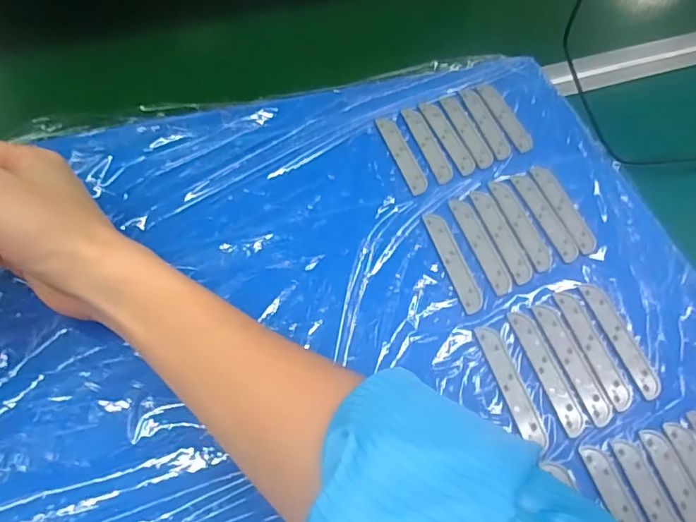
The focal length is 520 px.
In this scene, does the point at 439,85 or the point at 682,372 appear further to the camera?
the point at 439,85

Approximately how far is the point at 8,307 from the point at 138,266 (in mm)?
115

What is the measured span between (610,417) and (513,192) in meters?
0.166

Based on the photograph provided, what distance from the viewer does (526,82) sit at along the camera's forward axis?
45.2 cm

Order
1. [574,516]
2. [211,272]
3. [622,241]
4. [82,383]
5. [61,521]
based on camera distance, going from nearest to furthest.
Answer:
1. [574,516]
2. [61,521]
3. [82,383]
4. [211,272]
5. [622,241]

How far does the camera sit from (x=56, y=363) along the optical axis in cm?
29.8

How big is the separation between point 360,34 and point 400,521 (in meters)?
1.045

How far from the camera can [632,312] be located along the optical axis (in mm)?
336

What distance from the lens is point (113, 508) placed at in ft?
0.865

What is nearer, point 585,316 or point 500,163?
point 585,316

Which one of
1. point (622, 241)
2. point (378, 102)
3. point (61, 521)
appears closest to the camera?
point (61, 521)

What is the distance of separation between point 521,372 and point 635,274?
11.2 cm

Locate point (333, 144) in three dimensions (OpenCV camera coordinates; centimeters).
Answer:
(-1.1, -9.0, 40.2)

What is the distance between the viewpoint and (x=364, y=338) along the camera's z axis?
317 mm

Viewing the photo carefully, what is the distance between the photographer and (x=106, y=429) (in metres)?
0.287

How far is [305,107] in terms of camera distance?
16.39 inches

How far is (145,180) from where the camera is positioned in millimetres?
372

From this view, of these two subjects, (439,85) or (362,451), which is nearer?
(362,451)

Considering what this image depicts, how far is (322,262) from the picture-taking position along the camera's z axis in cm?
34.4

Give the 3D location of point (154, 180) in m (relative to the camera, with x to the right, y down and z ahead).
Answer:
(-0.137, -0.057, 0.373)

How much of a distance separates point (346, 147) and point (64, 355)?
237 millimetres

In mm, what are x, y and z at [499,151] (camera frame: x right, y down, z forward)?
(117, -85, 404)

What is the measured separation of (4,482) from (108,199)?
0.181 metres
